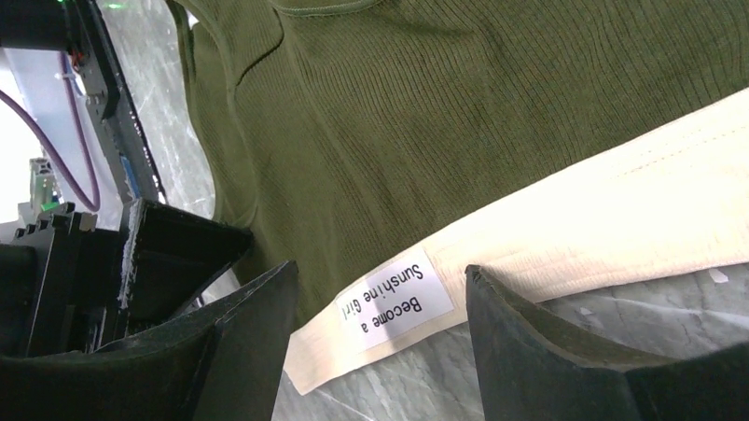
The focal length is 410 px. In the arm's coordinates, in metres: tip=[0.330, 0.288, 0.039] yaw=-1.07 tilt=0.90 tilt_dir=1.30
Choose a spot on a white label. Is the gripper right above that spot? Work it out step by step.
White label: at (397, 299)
Where the gripper would land: (417, 256)
Error right in the picture ≈ -0.010 m
Error up in the picture ≈ -0.022 m
Picture right, in the arm's axes = (cos(yaw), sin(yaw)) = (cos(-1.07), sin(-1.07)) = (0.480, -0.877)
Picture up, in the arm's axes = (-sin(yaw), cos(yaw)) = (0.877, 0.480)
Move = error right · picture right + error up · picture up = -0.010 · (0.480, -0.877) + (-0.022) · (0.877, 0.480) = (-0.024, -0.002) m
Goal = tip + move = (0.330, 0.288) + (-0.024, -0.002) = (0.306, 0.286) m
Distance to move = √((-0.024)² + (-0.002)²) = 0.024 m
Lined up (within 0.02 m)? 0.024 ≥ 0.02, so no
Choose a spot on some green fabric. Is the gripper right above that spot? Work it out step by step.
Green fabric: at (386, 111)
Where the gripper would land: (417, 256)
Error right in the picture ≈ -0.013 m
Error up in the picture ≈ 0.056 m
Picture right, in the arm's axes = (cos(yaw), sin(yaw)) = (cos(-1.07), sin(-1.07)) = (0.480, -0.877)
Picture up, in the arm's axes = (-sin(yaw), cos(yaw)) = (0.877, 0.480)
Move = error right · picture right + error up · picture up = -0.013 · (0.480, -0.877) + 0.056 · (0.877, 0.480) = (0.043, 0.038) m
Goal = tip + move = (0.330, 0.288) + (0.043, 0.038) = (0.373, 0.326) m
Distance to move = √(0.043² + 0.038²) = 0.057 m
Lined up (within 0.02 m)? 0.057 ≥ 0.02, so no
